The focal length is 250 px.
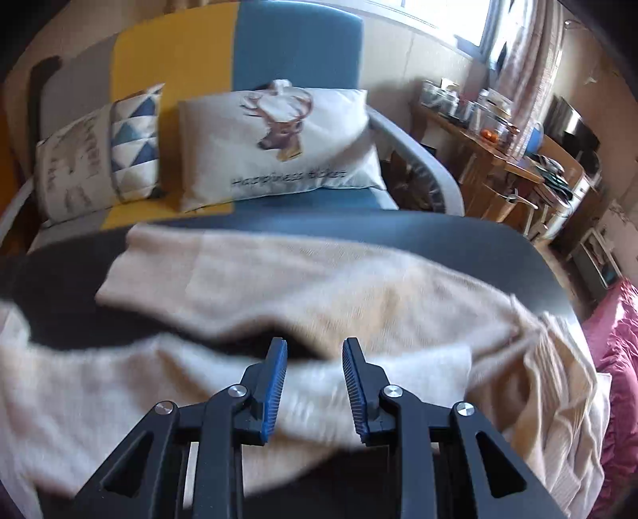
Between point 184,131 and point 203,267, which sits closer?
point 203,267

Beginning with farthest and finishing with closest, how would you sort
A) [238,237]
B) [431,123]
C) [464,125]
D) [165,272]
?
1. [431,123]
2. [464,125]
3. [238,237]
4. [165,272]

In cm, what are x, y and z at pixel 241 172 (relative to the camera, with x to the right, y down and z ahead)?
(-16.7, -23.2, 49.9)

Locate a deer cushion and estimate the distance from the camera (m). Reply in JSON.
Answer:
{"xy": [279, 139], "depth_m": 0.495}

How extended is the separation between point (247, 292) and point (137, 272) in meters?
0.104

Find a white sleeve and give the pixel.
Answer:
(119,399)

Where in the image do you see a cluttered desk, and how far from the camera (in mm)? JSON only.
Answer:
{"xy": [498, 139], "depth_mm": 682}

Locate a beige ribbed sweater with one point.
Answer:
[558,399]

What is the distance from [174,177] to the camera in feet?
1.819

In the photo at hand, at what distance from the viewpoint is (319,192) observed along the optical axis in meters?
0.597

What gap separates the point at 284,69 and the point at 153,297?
68.9 centimetres

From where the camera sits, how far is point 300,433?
116 millimetres

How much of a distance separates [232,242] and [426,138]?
4.176ft

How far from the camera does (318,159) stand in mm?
540

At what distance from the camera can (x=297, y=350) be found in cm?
15.0

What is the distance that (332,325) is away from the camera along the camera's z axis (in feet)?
0.509

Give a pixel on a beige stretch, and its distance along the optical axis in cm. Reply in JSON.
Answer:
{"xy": [319, 287], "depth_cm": 18.0}

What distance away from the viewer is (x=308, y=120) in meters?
0.504

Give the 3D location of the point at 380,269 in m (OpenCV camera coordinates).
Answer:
(0.055, -0.005, 0.200)

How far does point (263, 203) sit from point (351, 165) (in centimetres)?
24.3

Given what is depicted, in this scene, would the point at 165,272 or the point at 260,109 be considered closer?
the point at 165,272

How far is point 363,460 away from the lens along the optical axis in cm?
12.9

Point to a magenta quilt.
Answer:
(614, 359)
